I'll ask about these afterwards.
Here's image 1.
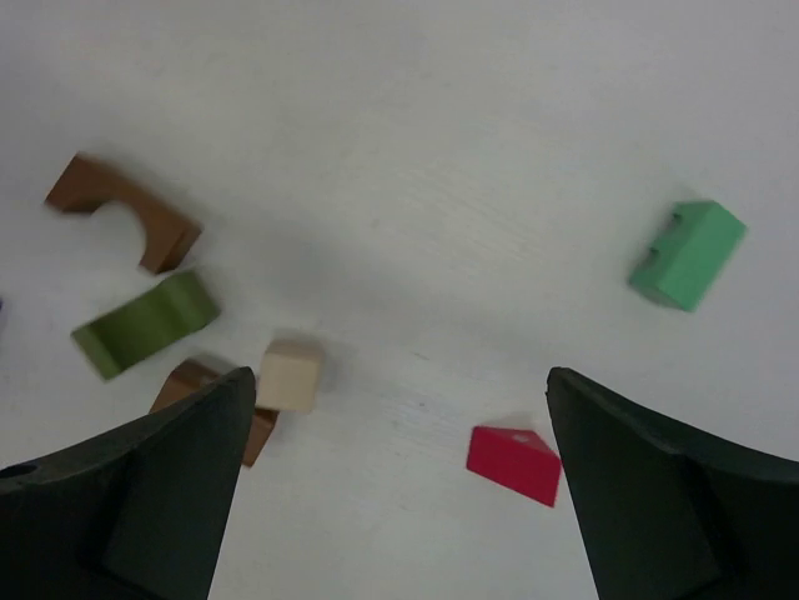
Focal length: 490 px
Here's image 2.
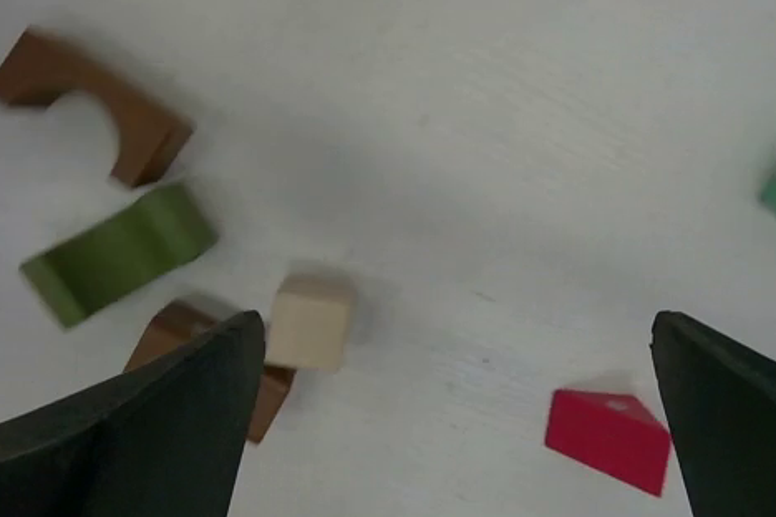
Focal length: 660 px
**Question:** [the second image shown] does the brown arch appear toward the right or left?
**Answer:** Left.

